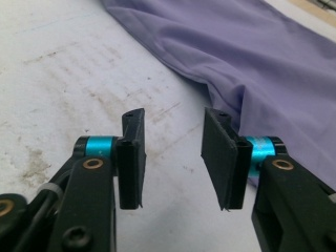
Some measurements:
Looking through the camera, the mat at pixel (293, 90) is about twenty-two centimetres away.
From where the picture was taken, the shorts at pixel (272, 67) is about twenty-two centimetres away.
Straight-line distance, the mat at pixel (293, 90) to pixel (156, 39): fourteen centimetres.
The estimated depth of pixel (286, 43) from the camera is twenty-seven centimetres.
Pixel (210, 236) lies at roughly twelve centimetres from the camera.
